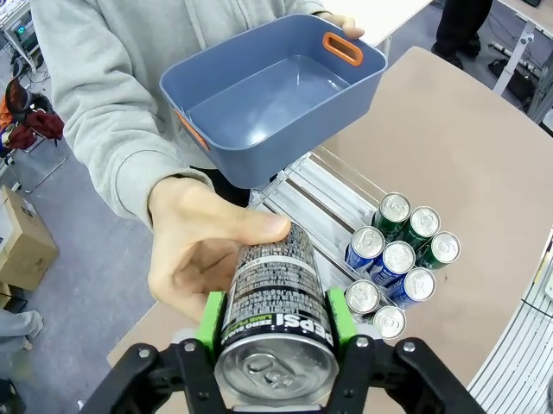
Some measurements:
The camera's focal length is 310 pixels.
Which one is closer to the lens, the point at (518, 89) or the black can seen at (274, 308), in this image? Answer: black can seen at (274, 308)
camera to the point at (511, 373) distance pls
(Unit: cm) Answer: 55.0
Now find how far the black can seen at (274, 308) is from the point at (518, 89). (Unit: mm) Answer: 2678
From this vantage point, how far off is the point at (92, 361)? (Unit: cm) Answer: 137.1
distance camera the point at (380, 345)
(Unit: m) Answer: 0.105
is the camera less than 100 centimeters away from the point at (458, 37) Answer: no
